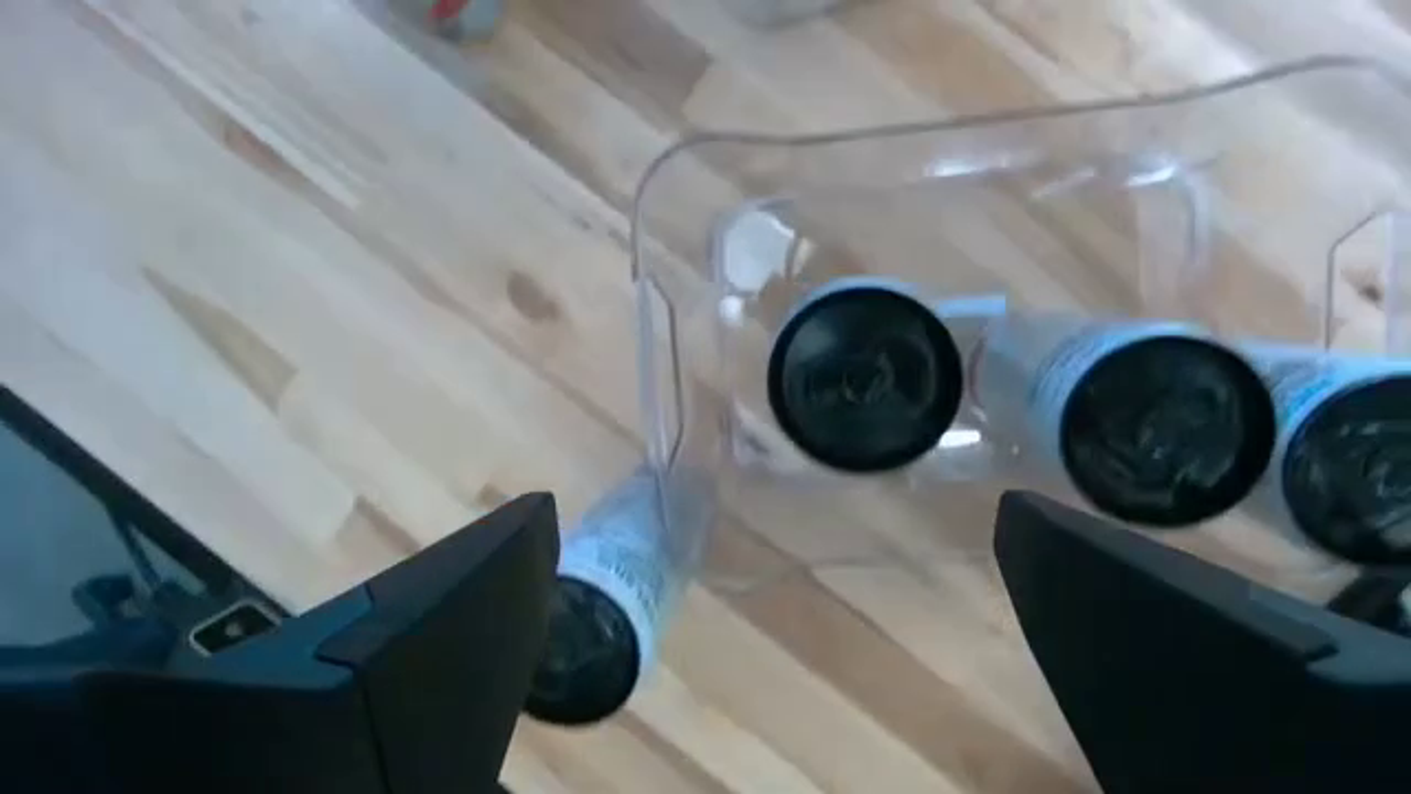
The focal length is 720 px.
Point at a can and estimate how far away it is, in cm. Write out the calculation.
Location: (1334, 495)
Endpoints: (1328, 353), (1328, 552)
Size in the image = 552 − 353 = 199 px
Physical size ≈ 5.5 cm
Distance from the camera = focal length × physical size / size in the image = 720 × 5.5 / 199 = 19.9 cm
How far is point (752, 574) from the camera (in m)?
0.385
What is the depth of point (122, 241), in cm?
41.0
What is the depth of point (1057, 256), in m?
0.337
